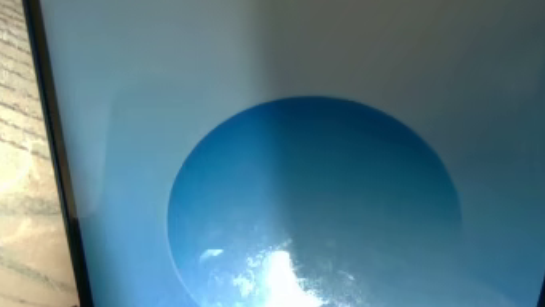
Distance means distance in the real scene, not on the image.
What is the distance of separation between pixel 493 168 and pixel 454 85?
1.4 centimetres

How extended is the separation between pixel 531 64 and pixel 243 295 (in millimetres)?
55

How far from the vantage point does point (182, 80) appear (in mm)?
73

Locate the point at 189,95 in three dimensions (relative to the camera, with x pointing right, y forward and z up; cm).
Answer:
(-1.1, 7.4, 0.8)

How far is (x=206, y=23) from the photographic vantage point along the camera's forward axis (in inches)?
2.78

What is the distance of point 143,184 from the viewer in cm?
7.9

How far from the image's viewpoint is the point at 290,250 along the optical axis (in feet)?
0.262

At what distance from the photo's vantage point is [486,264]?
78mm

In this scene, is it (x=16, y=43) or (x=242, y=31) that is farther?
(x=16, y=43)

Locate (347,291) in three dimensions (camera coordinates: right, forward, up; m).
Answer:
(0.012, 0.081, -0.022)

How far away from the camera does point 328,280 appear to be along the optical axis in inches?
3.18

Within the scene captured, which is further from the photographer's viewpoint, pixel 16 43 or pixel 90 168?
pixel 16 43

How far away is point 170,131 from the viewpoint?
7.6 centimetres

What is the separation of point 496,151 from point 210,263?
0.046 m

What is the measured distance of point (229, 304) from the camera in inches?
3.28

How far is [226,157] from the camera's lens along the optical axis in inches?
3.01

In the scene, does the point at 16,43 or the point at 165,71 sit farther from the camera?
the point at 16,43

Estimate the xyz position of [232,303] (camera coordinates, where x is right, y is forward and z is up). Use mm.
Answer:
(-6, 83, -24)

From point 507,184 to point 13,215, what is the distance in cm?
23.7

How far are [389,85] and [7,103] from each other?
0.195 m
